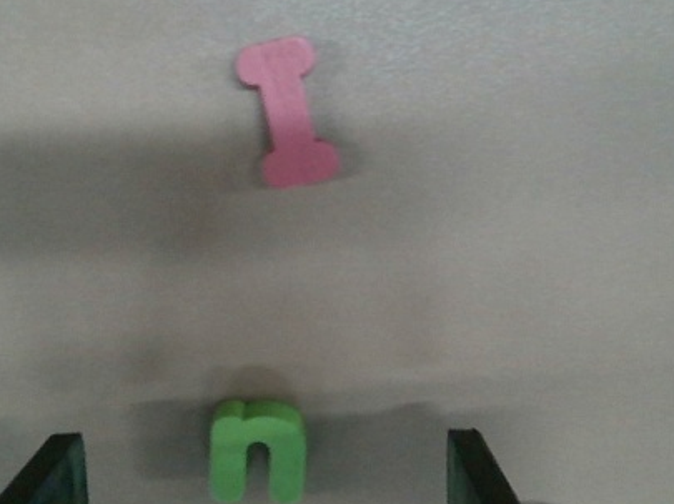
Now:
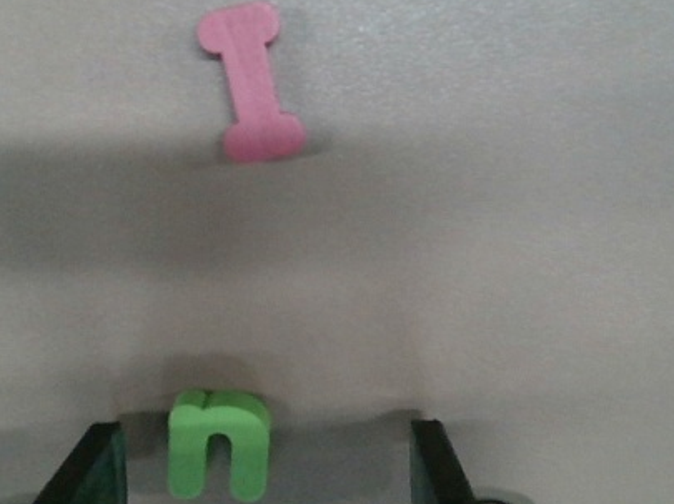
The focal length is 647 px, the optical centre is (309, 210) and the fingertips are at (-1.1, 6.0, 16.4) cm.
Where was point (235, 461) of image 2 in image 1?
[274, 468]
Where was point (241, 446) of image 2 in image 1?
[280, 454]
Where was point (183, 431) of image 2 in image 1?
[224, 441]
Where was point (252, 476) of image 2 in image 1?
[290, 481]
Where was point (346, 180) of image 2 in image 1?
[376, 200]
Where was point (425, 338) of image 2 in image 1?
[450, 331]
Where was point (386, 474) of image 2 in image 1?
[417, 461]
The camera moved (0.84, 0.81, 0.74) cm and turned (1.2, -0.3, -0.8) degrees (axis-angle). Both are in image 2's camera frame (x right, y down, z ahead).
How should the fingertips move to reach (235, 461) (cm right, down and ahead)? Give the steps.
In image 1: (274, 468)
Lens distortion: small
Corrected for the turn = (274, 468) rotated by (-1.2, 0.3, 0.8) degrees = (273, 483)
Parallax in x = 273 − 235 = 38 px
Pixels from centre = 273 − 309 = -36 px
Depth = (focal length × move right − pixels from centre × move ahead) ÷ parallax = (647 × 0.84 − (-36) × 0.74) ÷ 38 = (543.48 − (-26.64)) ÷ 38 = 570.12 ÷ 38 = 15.0 cm
Right of the camera = (x − centre x) × depth ÷ focal length = (235 − 309) × 15.0 ÷ 647 = -1.7 cm
Down from the camera = (y − centre y) × depth ÷ focal length = (461 − 210) × 15.0 ÷ 647 = 5.8 cm
Offset = (right, down, depth) − fingertips = (-1.7, 5.8, 15.0) − (-1.1, 6.0, 16.4) = (-0.6, -0.2, -1.4) cm
Is that point where the fingertips would close? yes
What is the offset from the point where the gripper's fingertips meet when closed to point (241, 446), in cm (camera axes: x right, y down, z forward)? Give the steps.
In image 1: (280, 454)
Lens distortion: small
Corrected for the turn = (280, 454) rotated by (-1.2, 0.3, 0.8) degrees = (280, 469)
Parallax in x = 280 − 241 = 39 px
Pixels from centre = 280 − 309 = -29 px
Depth = (focal length × move right − pixels from centre × move ahead) ÷ parallax = (647 × 0.84 − (-29) × 0.74) ÷ 39 = (543.48 − (-21.46)) ÷ 39 = 564.94 ÷ 39 = 14.5 cm
Right of the camera = (x − centre x) × depth ÷ focal length = (241 − 309) × 14.5 ÷ 647 = -1.5 cm
Down from the camera = (y − centre y) × depth ÷ focal length = (446 − 210) × 14.5 ÷ 647 = 5.3 cm
Offset = (right, down, depth) − fingertips = (-1.5, 5.3, 14.5) − (-1.1, 6.0, 16.4) = (-0.4, -0.7, -1.9) cm
Is that point where the fingertips would close? yes
